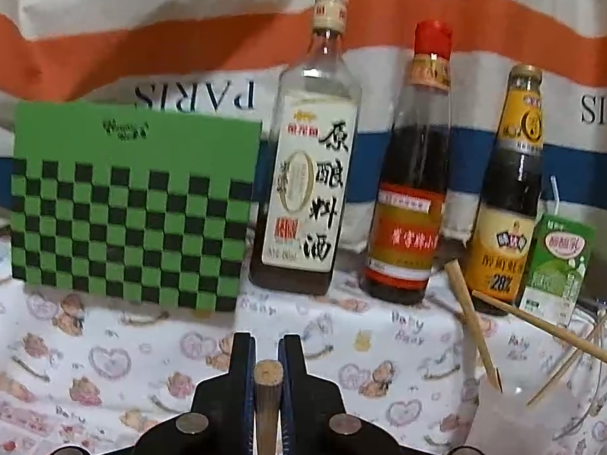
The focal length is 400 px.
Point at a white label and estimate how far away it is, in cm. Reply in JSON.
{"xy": [315, 142], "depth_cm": 30.0}
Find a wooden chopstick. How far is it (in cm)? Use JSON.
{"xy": [457, 281], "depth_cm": 31.2}
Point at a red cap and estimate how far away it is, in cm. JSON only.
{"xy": [431, 33], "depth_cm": 29.7}
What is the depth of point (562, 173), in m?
0.353
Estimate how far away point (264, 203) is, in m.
0.323
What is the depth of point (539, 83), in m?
0.296
